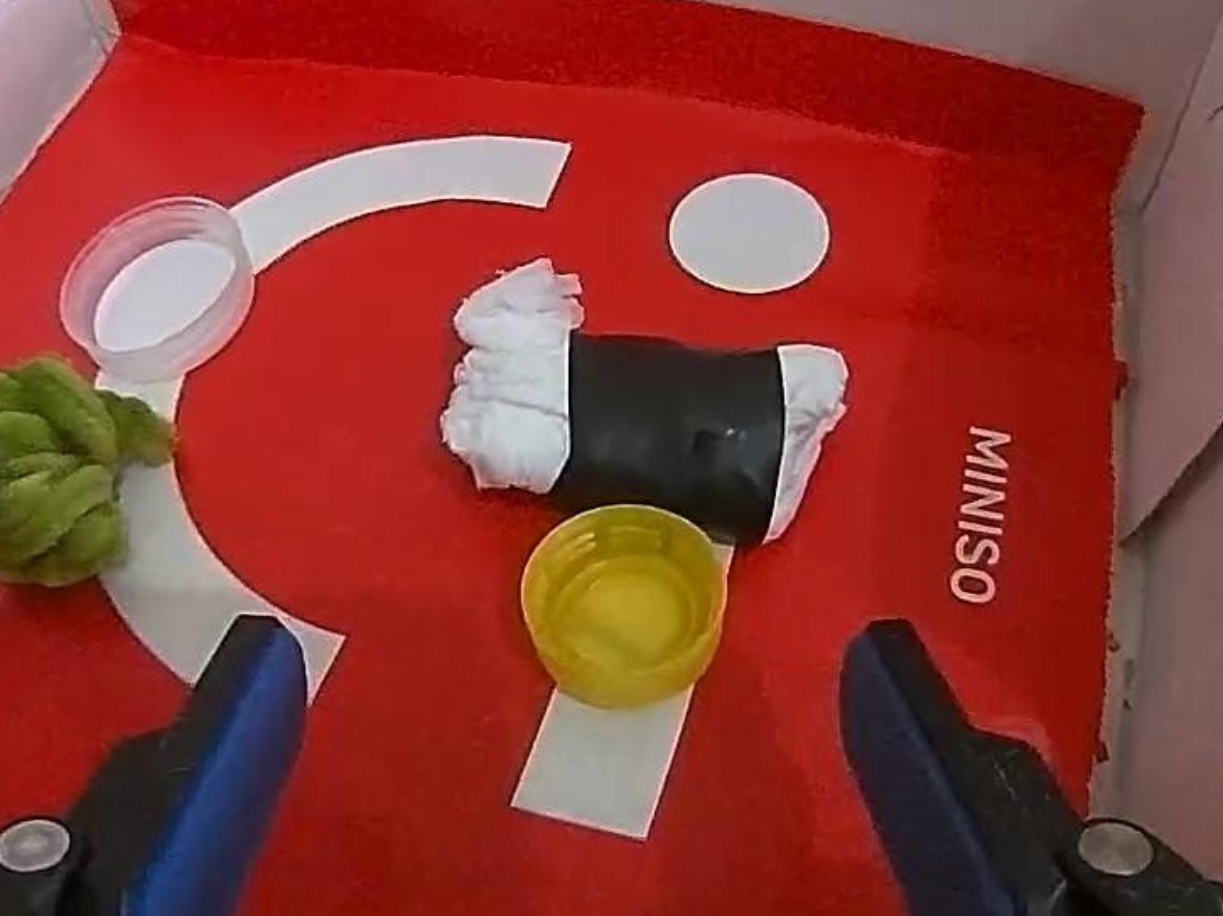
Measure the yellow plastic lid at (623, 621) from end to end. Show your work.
Real size ≈ 3.1 cm
Edges: (623, 506), (623, 707)
Size in pixels = 707 − 506 = 201 px
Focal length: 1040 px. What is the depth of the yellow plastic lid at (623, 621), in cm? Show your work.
Depth = focal length × real size / size in pixels = 1040 × 3.1 / 201 = 16.0 cm
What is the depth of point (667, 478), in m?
0.159
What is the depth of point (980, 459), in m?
0.173
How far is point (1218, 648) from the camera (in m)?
0.121
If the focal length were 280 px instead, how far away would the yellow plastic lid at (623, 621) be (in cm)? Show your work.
Depth = focal length × real size / size in pixels = 280 × 3.1 / 201 = 4.3 cm
